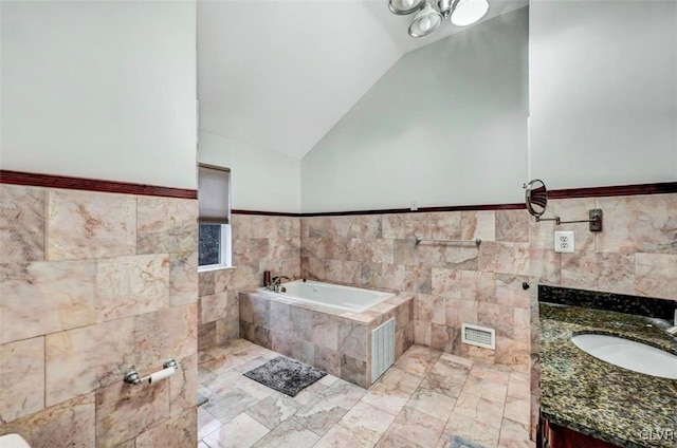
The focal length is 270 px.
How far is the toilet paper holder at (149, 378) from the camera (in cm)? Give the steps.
Opposite edges: (123, 379), (178, 368)
True size ≈ 24.5 cm
Size in pixels = sqrt((178 - 123)^2 + (379 - 368)^2) = 56 px
Distance from the camera = focal length * true size / size in pixels = 270 * 24.5 / 56 = 118.1 cm
